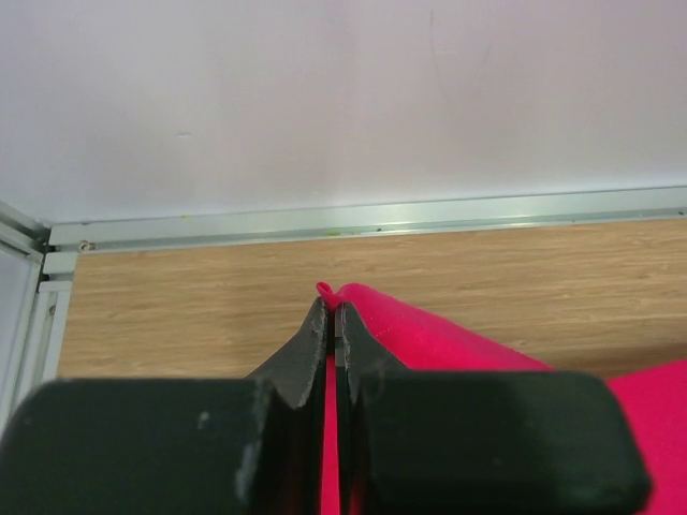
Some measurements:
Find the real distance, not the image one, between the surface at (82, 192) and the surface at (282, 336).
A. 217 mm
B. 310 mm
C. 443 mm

A

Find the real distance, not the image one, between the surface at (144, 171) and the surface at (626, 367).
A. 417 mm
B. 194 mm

A

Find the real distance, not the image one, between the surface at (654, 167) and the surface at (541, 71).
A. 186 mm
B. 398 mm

A

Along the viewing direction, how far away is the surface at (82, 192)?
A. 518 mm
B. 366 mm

B

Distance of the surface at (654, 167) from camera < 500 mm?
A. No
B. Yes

B

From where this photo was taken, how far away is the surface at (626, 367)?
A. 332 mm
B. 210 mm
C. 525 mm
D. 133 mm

A

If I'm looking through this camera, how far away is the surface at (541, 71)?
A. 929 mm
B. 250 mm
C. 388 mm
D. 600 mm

B

